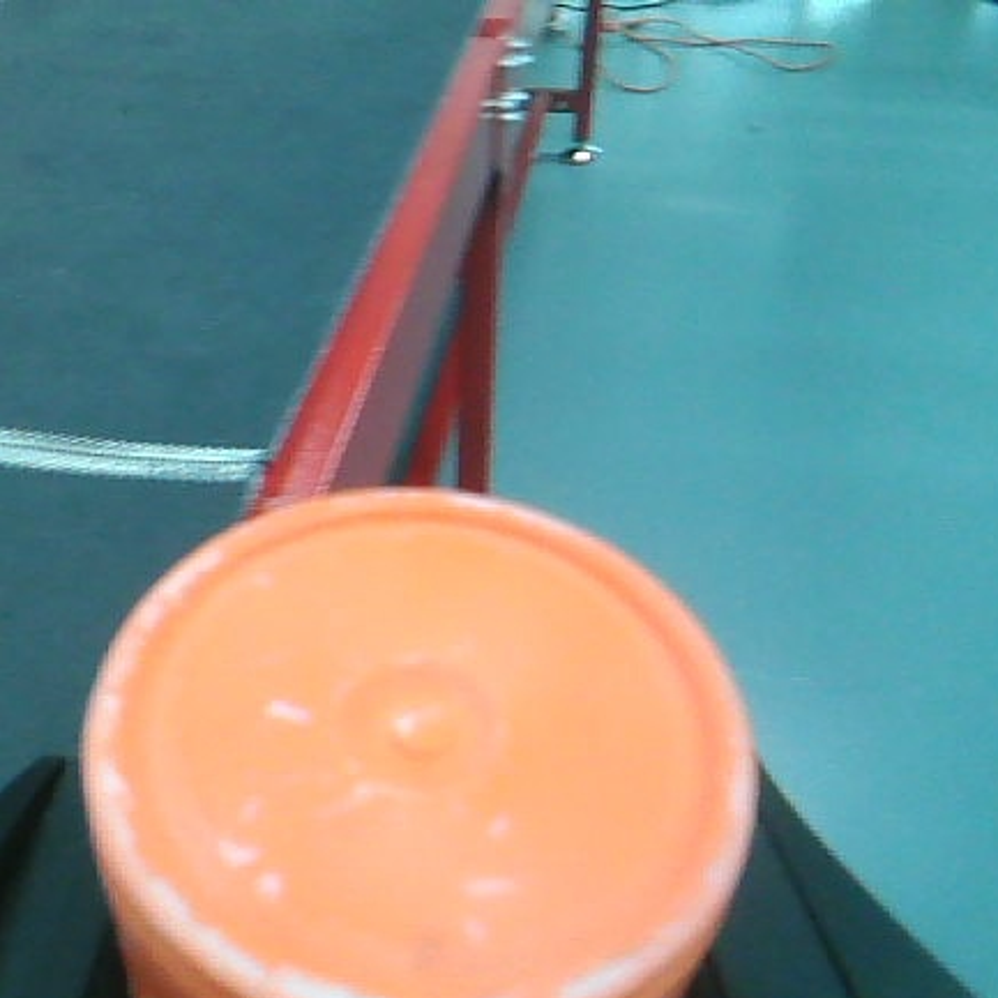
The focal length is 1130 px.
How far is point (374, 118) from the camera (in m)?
0.881
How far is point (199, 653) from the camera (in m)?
0.091
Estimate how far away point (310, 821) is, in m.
0.081
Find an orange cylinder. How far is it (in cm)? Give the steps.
Location: (420, 770)
Endpoints: (88, 797), (752, 797)
Size in the image = 752 − 88 = 664 px
True size ≈ 4.9 cm
Distance from the camera = focal length × true size / size in the image = 1130 × 4.9 / 664 = 8.3 cm
